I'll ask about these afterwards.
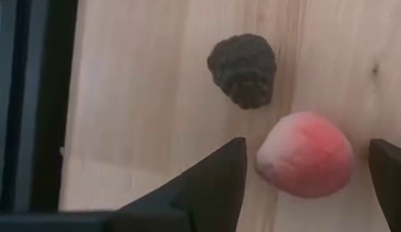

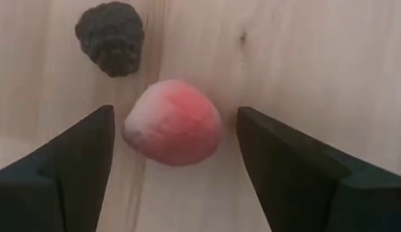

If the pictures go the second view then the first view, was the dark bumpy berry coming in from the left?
Yes
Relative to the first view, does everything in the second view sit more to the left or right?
Left
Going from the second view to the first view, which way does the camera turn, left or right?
Left
